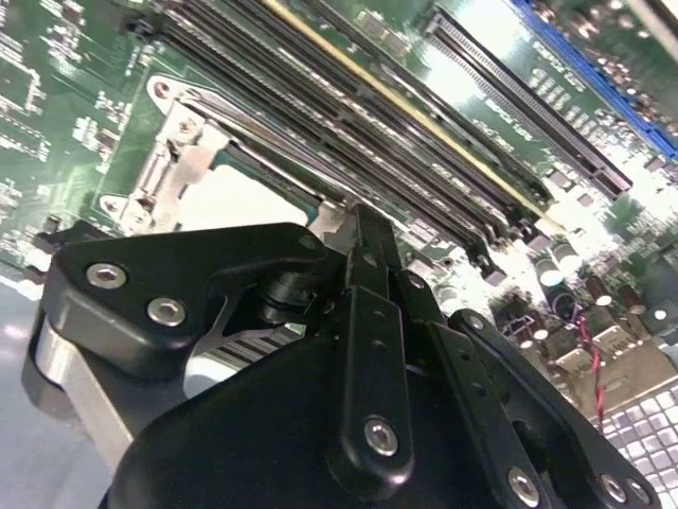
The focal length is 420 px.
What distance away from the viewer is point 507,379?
10.2 cm

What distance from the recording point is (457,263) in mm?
179

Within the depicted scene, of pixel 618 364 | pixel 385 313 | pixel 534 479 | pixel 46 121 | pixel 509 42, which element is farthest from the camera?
pixel 618 364

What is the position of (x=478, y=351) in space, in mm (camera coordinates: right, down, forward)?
(37, 26, 108)

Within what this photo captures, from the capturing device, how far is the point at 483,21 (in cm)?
12.5

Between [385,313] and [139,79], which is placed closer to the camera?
[385,313]

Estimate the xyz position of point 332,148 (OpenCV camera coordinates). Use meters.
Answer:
(-0.002, -0.037, 0.149)

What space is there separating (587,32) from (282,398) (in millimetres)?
90

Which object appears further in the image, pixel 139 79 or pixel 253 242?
pixel 139 79

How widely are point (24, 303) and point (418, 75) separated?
196mm

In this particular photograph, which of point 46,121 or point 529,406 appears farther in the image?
point 46,121

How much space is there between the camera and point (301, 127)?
145 mm

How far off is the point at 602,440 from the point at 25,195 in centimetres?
21.3

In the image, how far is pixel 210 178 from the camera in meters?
0.153

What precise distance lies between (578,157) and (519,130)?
0.069 ft

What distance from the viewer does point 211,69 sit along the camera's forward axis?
0.134 m

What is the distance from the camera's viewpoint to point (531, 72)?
0.132m

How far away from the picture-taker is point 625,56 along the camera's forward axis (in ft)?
0.268

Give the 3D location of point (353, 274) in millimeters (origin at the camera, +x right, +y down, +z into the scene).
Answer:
(4, 6, 110)

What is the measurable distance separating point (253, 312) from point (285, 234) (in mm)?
21

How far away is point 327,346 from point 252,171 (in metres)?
0.087

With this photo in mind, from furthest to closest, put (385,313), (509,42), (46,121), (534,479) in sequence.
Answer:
1. (46,121)
2. (509,42)
3. (385,313)
4. (534,479)

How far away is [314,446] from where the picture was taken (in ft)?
0.210
